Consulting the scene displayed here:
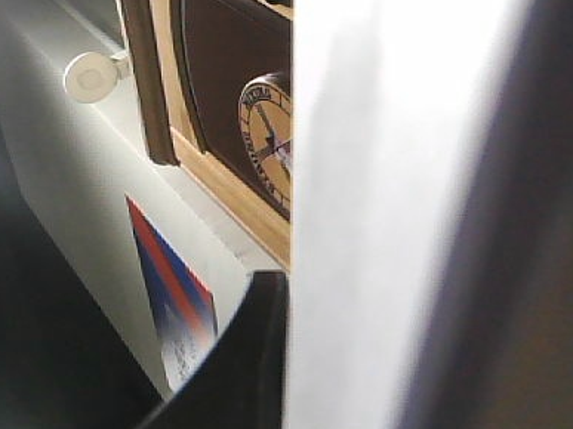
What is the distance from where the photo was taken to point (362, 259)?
0.065 metres

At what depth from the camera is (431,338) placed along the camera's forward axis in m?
0.062

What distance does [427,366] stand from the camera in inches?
2.69

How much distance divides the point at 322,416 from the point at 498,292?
0.081 ft

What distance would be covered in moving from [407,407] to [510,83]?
0.040m

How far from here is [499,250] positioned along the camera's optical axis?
2.39 inches

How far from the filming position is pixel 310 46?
0.218ft

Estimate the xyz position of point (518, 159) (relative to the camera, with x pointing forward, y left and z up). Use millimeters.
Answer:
(54, -17, 4)

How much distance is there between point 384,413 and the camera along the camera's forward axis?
77 mm

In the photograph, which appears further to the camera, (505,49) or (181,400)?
(181,400)

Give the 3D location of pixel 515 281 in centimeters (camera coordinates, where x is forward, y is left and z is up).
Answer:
(6.8, -2.1, -0.6)

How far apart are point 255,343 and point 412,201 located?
4.2 cm

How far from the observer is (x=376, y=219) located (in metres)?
0.062

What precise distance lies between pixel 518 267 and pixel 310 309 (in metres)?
0.035

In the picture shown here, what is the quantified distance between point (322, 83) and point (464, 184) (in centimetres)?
1.8

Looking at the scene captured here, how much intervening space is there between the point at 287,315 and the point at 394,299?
1.56 inches

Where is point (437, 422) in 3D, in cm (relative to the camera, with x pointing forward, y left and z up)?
(7.5, -1.5, -2.0)

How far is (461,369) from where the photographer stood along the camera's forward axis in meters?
0.066

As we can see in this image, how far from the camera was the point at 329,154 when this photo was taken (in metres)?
0.066
